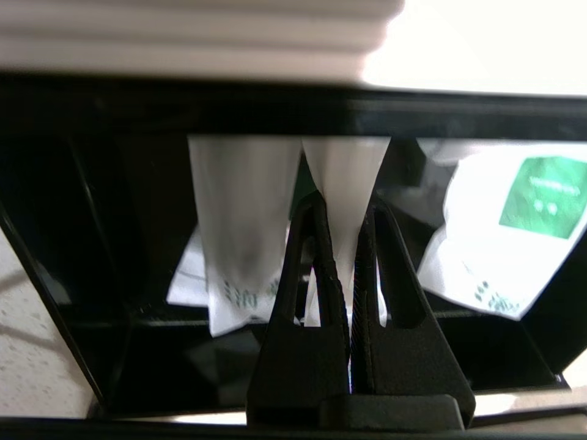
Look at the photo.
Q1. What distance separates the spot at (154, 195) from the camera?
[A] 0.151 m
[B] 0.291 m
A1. [A] 0.151 m

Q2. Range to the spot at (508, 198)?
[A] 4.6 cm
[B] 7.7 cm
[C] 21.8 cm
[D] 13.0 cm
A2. [D] 13.0 cm

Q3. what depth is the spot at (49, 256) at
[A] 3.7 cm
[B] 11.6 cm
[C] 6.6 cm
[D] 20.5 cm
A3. [B] 11.6 cm

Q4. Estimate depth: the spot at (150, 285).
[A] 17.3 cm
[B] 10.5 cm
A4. [A] 17.3 cm

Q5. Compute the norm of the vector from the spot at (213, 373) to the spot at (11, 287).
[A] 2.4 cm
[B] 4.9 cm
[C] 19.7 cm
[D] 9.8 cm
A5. [D] 9.8 cm

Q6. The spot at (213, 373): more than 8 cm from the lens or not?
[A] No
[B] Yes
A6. [B] Yes

